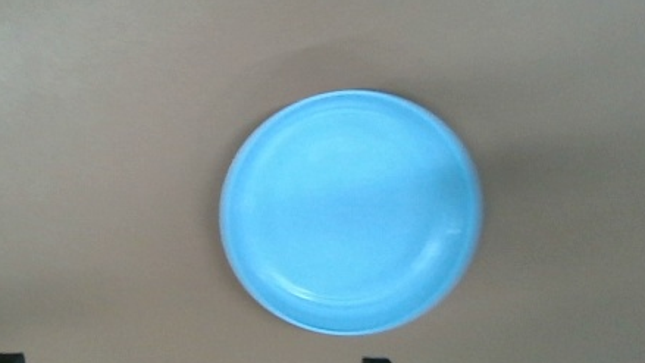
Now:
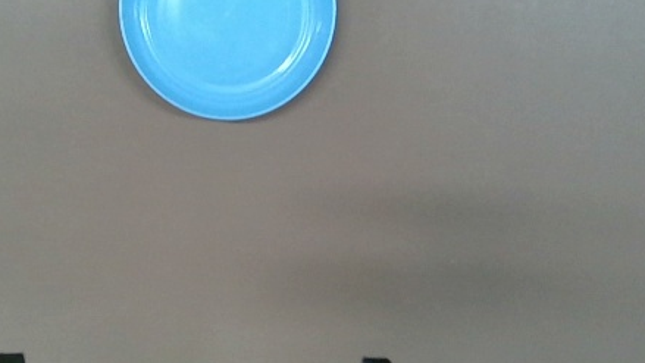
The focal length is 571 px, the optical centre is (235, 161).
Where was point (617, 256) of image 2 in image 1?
out of view
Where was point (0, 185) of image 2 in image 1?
out of view
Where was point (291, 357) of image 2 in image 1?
out of view
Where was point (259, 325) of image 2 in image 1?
out of view
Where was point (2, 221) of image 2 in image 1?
out of view
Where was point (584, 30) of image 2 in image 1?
out of view
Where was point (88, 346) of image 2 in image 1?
out of view
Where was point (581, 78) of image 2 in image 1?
out of view
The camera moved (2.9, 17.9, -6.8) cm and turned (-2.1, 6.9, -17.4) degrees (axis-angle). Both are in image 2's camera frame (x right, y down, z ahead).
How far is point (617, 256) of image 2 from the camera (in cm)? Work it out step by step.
Match in image 1: out of view, so can't triangulate
Depth ≈ 59.5 cm
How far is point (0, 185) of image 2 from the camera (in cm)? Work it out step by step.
Match in image 1: out of view, so can't triangulate
Depth ≈ 57.8 cm
